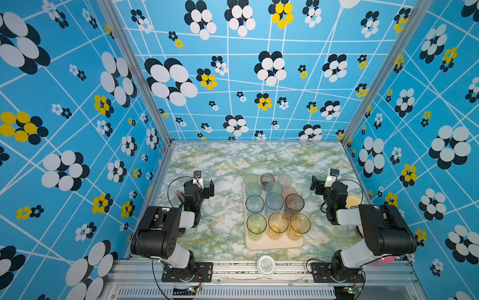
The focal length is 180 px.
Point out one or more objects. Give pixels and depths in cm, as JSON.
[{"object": "green short glass", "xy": [255, 226], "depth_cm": 85.7}, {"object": "aluminium front rail", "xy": [240, 276], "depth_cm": 74.5}, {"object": "white round lid", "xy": [265, 266], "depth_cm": 71.4}]
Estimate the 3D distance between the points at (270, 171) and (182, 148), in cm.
58.2
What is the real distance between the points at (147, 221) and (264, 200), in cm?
47.2
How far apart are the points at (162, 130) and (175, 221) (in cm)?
85.3
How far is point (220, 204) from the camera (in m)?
0.950
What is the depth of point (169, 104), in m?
1.056
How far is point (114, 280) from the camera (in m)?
0.742
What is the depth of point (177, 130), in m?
1.209
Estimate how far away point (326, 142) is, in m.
1.239
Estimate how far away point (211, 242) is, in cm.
83.1
